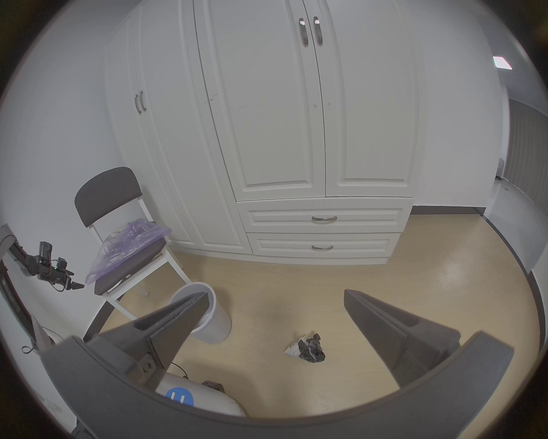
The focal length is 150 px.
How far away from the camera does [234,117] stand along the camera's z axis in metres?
0.463

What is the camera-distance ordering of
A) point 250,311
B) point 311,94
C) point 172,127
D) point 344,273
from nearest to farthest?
point 311,94
point 172,127
point 250,311
point 344,273

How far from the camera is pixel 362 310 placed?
69 mm

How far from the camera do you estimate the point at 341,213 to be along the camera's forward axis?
59.6 cm

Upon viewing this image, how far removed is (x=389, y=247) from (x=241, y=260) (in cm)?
89.4

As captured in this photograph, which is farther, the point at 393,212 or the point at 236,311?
the point at 236,311

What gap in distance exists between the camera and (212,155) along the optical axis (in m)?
0.567

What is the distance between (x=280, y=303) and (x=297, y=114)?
810mm

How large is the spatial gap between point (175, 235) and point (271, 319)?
885 mm

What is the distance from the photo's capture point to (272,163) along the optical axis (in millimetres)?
546

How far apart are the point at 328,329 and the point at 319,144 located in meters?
0.749

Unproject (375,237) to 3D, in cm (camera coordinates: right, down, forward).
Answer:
(49.5, 8.8, 63.2)

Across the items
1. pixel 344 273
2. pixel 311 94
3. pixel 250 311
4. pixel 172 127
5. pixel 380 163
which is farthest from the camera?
pixel 344 273

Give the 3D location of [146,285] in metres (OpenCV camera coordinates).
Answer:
(-0.969, 0.494, 0.843)

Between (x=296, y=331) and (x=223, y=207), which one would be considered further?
(x=223, y=207)

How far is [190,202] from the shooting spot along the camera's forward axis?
74.6 centimetres

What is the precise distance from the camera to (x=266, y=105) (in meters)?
0.425

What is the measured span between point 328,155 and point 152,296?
1.301m

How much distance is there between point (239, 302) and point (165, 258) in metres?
0.433

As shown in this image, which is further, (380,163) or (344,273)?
(344,273)

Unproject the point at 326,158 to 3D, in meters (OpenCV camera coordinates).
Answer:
(0.189, -0.219, 0.493)

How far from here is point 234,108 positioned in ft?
1.458

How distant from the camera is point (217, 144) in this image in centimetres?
53.4
